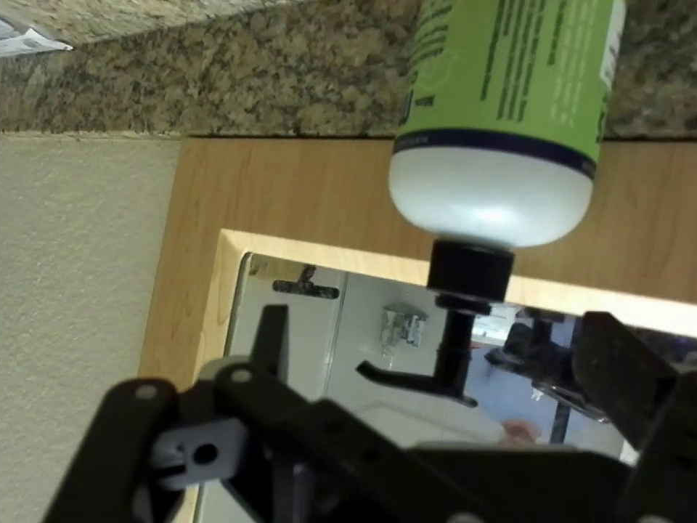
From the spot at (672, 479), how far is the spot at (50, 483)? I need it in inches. around 19.1 in
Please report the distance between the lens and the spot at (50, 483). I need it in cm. around 43.4 cm
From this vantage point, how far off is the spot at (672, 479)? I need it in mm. around 79 mm
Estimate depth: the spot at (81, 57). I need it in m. around 0.434 m
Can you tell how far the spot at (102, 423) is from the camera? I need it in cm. around 9.6 cm
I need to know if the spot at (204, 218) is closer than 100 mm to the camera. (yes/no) no
